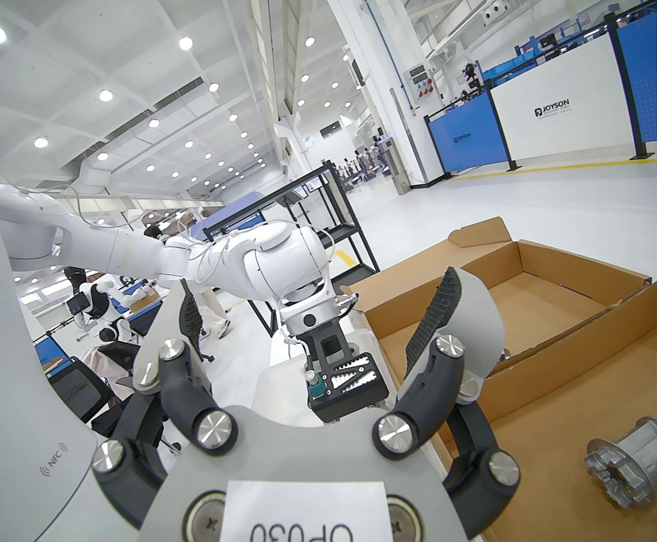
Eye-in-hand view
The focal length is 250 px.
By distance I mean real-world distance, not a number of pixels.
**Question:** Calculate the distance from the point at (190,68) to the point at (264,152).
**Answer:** roughly 237.1 centimeters

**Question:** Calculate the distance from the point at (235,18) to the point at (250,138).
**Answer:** roughly 260.6 centimeters

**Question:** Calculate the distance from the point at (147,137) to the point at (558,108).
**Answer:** roughly 634.9 centimeters

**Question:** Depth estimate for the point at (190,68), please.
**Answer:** roughly 382.8 centimeters

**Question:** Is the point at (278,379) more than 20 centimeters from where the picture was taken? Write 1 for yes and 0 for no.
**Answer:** 1

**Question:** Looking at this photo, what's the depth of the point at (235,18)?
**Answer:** roughly 339.5 centimeters

